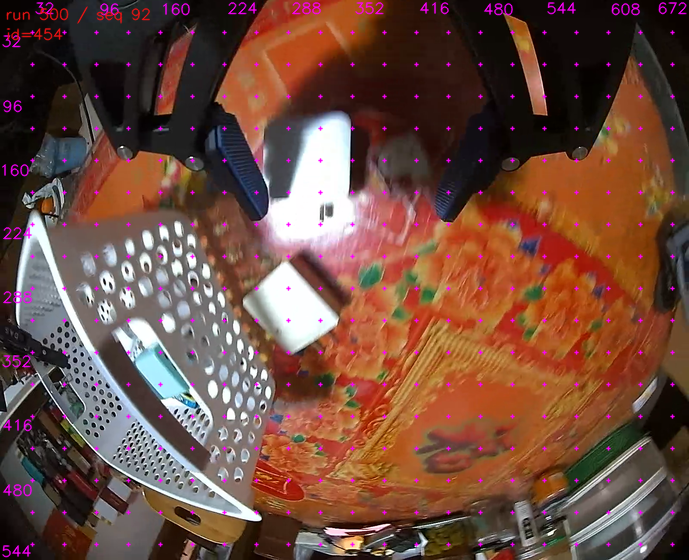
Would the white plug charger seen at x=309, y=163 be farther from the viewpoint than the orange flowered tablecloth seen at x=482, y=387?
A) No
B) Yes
A
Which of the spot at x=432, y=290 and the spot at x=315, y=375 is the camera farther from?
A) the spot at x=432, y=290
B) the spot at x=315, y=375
B
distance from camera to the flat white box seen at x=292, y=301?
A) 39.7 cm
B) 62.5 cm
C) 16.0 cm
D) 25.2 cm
C
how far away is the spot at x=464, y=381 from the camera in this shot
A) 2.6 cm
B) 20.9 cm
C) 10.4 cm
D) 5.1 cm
B
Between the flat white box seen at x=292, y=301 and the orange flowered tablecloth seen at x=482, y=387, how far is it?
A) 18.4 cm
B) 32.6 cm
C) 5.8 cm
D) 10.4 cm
A
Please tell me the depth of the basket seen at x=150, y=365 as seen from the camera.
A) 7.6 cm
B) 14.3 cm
B
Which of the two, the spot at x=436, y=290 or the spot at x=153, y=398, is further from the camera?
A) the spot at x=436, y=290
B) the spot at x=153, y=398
A
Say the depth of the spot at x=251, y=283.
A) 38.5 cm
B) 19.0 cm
B
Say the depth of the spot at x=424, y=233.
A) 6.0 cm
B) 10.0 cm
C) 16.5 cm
C
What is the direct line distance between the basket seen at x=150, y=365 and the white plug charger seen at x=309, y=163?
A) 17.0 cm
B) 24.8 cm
A
